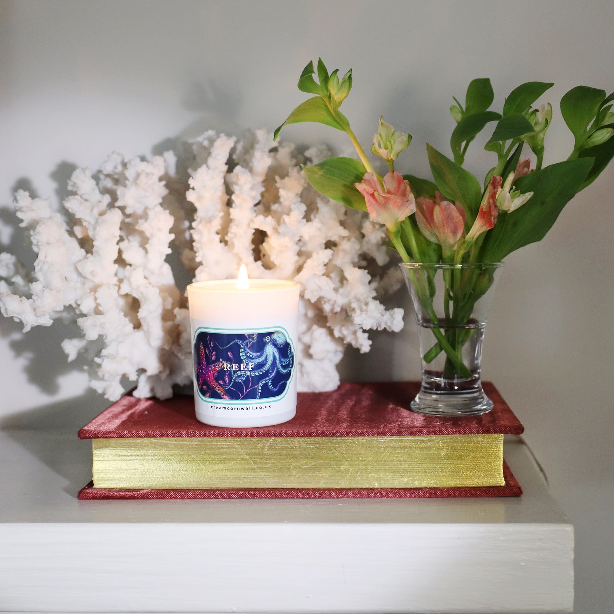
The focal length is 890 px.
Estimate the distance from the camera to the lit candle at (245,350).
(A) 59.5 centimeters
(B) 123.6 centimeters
A
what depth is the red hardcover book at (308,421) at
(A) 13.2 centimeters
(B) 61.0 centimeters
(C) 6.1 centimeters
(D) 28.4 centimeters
B
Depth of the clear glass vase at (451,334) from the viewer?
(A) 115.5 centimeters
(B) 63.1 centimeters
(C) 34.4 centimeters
B
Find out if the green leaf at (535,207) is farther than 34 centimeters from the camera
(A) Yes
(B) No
A
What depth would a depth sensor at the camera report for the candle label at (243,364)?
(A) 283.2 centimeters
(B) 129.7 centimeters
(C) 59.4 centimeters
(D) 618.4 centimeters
C
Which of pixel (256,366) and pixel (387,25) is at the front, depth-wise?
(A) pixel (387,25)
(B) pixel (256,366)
B
